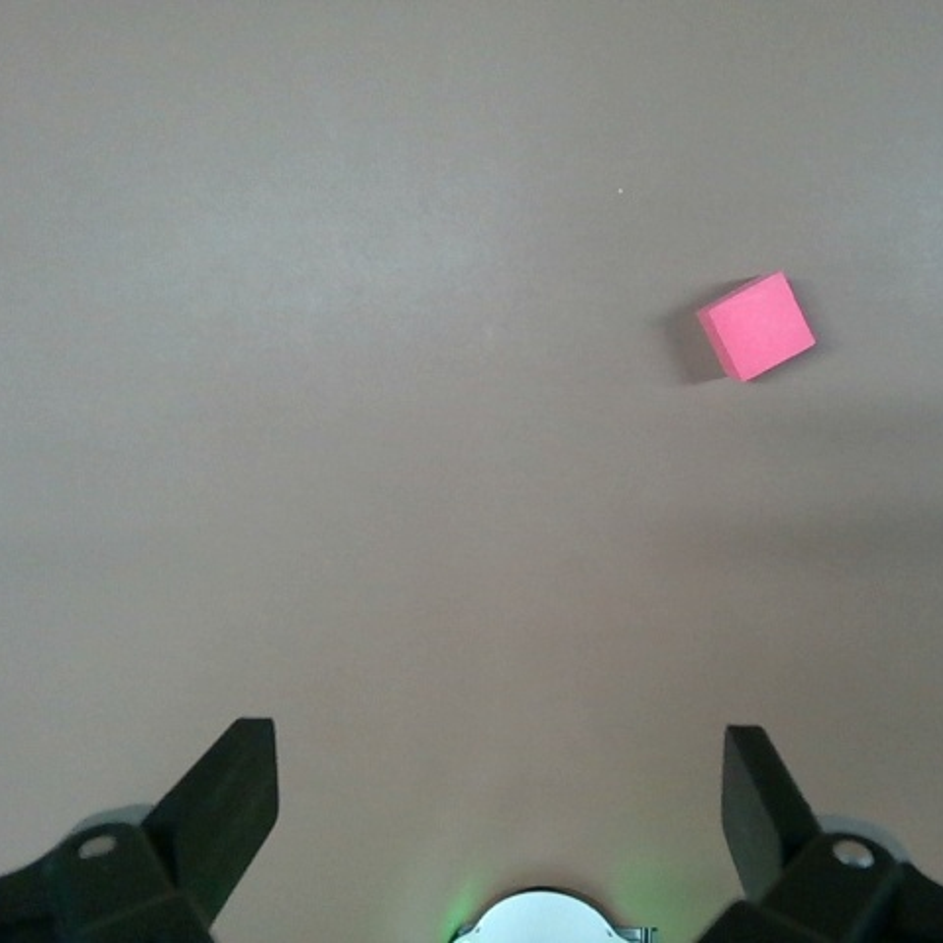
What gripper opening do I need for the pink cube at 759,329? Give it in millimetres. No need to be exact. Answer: 66 mm
